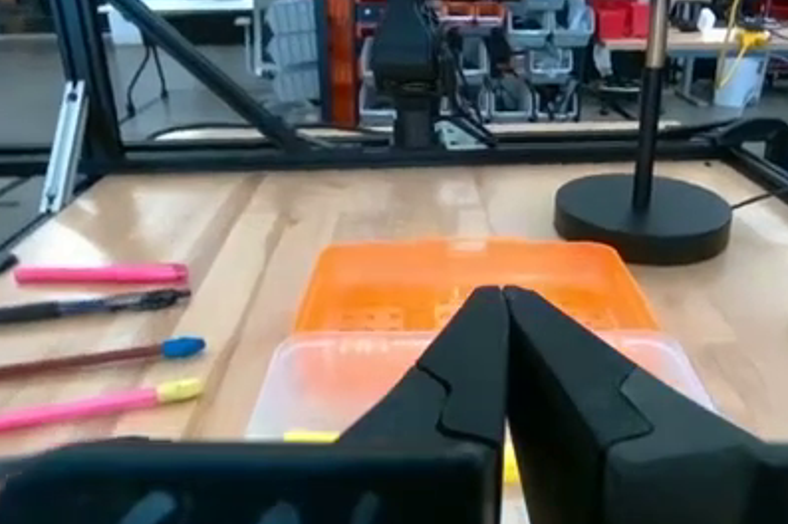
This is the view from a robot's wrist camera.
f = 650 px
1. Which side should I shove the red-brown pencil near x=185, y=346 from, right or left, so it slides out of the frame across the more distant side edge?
left
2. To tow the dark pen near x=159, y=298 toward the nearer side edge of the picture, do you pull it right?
no
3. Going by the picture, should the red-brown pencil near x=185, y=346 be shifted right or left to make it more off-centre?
left
